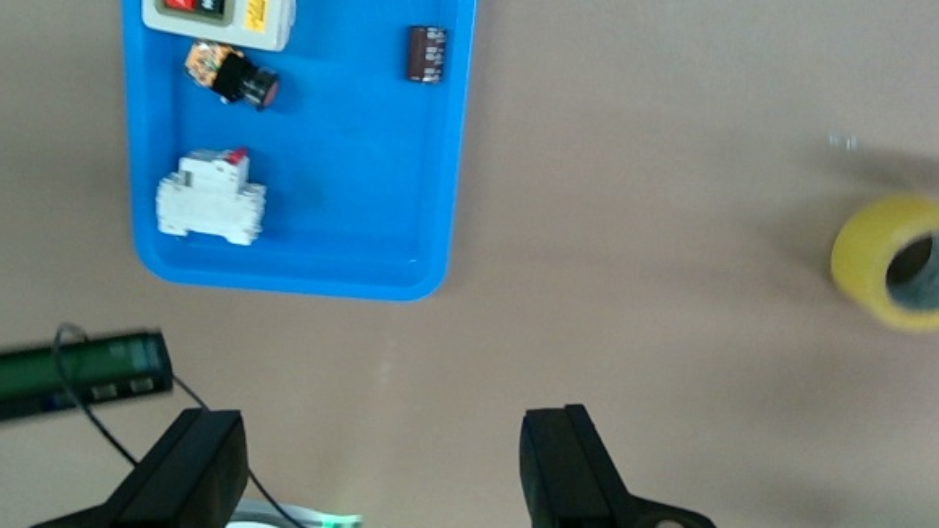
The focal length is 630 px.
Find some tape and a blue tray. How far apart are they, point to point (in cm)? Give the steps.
Tape: pixel (886, 246), depth ≈ 52.3 cm
Blue tray: pixel (356, 147), depth ≈ 53.5 cm
Gap across the image ≈ 45.3 cm
Depth gap = 53.5 - 52.3 = 1.2 cm
Distance = sqrt(gap across the image^2 + depth gap^2) = sqrt(45.3^2 + 1.2^2) = 45.3 cm
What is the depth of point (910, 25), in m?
0.508
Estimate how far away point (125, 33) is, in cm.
47.9
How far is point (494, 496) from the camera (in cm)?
65.8
